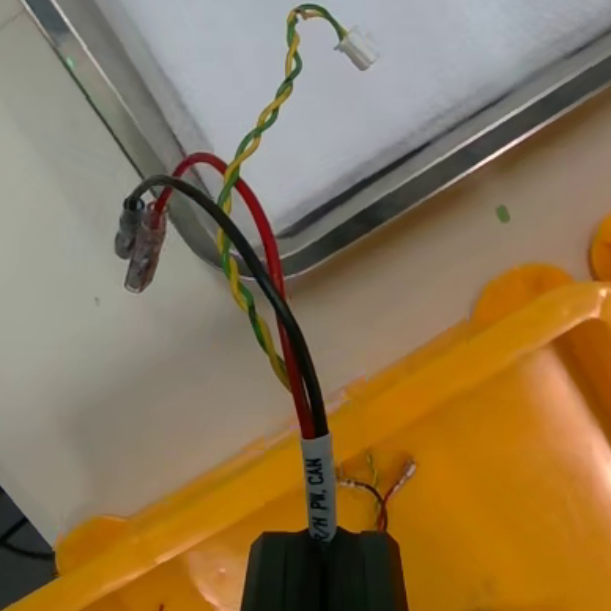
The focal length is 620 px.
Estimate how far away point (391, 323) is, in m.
0.297
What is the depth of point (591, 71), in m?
0.242
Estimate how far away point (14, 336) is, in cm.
30.0
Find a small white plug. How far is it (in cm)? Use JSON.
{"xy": [362, 51], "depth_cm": 26.3}
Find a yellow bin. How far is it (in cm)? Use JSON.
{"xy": [567, 454], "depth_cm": 30.4}
